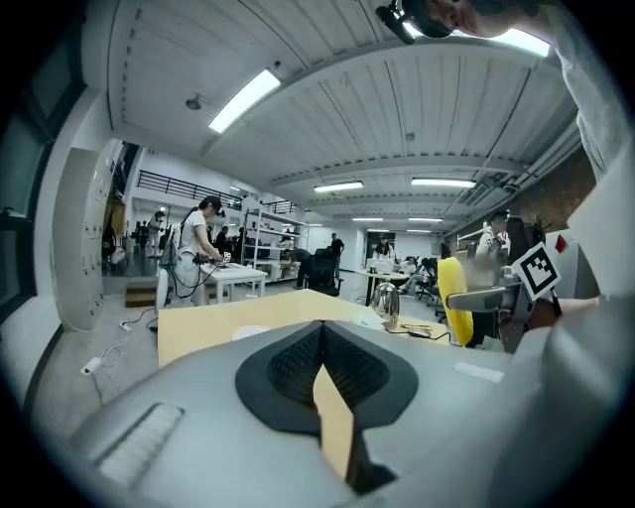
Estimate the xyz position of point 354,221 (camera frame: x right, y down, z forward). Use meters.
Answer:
(1.204, -0.737, 4.846)

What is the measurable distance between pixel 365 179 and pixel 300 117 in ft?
6.88

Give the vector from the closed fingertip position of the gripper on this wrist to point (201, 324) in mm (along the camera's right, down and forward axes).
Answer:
(-459, 262, 340)

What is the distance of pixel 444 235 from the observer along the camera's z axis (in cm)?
435.8

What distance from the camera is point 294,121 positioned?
1.75 metres

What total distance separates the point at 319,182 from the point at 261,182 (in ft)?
5.08

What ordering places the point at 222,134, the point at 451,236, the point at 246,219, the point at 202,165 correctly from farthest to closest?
the point at 451,236 → the point at 246,219 → the point at 202,165 → the point at 222,134

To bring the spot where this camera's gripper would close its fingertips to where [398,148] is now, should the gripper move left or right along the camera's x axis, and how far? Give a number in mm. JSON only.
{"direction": "right", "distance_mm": 1295}

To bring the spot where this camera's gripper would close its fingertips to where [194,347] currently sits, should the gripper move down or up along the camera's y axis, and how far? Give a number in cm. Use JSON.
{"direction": "down", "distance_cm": 26.4}

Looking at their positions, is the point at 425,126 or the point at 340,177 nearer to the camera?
the point at 425,126

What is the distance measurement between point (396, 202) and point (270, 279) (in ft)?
13.09

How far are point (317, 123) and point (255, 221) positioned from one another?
2.54m

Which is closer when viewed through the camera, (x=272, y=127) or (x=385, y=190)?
(x=272, y=127)

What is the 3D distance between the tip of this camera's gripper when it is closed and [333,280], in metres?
2.53

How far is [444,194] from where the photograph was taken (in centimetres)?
317.7

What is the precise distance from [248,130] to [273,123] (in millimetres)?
458

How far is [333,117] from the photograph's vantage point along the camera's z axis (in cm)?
163.1

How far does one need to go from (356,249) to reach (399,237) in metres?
1.71

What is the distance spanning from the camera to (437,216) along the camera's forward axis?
4.28m

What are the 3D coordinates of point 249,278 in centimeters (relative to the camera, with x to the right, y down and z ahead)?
(-68.5, 34.4, 139.0)

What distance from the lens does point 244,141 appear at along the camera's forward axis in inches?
85.15

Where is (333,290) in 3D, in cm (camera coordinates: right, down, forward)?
(25.2, 75.6, 236.3)

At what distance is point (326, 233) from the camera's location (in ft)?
17.70

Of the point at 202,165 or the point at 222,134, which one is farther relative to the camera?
the point at 202,165

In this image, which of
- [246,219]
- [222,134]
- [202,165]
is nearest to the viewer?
[222,134]

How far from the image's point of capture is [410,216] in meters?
4.56

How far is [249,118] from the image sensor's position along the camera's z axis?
1.47 m
